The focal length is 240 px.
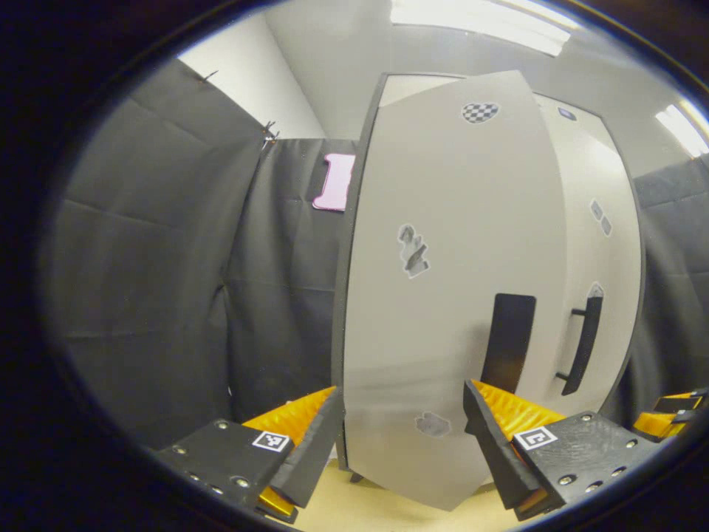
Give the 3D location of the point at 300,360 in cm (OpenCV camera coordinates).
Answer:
(-23.4, 43.4, 88.9)

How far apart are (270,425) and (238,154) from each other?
1218 mm

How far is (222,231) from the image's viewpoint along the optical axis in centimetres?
89.6

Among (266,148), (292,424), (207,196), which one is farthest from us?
(266,148)

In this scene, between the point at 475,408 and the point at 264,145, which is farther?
the point at 264,145

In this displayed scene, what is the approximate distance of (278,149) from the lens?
3.615ft

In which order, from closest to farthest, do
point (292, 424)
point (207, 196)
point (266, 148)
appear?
point (292, 424) → point (207, 196) → point (266, 148)

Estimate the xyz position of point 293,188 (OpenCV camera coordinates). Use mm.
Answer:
(-304, -418, 1056)

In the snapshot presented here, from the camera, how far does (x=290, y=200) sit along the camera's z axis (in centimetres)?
104.0

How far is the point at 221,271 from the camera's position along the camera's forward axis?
894mm

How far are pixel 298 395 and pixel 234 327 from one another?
416 mm

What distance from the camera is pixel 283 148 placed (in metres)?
1.108

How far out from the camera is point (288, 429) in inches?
3.38

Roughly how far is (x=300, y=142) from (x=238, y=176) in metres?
0.419

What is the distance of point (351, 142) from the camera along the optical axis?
1134 mm

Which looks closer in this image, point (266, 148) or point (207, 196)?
point (207, 196)

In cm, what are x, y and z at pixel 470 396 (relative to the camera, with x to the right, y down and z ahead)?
(6.7, 9.2, 11.2)

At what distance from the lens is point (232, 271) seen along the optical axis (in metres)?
0.935

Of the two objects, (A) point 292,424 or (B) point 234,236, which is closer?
(A) point 292,424

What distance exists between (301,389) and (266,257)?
64.6 centimetres

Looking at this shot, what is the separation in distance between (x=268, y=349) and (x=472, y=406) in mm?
940

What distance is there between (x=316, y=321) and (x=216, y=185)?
78.0cm

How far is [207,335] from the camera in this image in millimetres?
756
